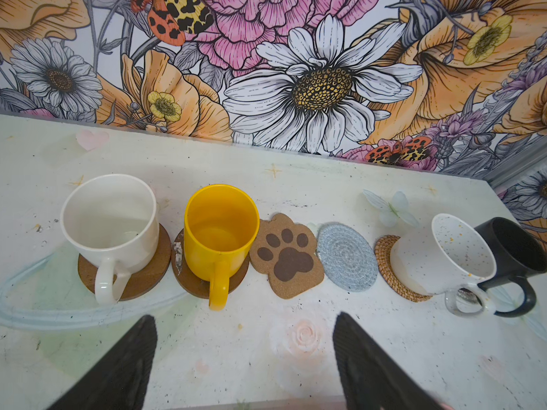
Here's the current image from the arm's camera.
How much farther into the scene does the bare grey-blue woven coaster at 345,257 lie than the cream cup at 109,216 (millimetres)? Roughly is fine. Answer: 142
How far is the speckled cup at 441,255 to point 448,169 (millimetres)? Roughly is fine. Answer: 435
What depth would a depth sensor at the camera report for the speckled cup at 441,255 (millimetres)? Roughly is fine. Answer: 327
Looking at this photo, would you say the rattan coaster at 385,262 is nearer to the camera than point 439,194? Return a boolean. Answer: true
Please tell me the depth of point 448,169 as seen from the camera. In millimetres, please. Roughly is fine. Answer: 660
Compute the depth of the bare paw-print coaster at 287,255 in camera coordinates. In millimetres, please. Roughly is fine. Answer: 360
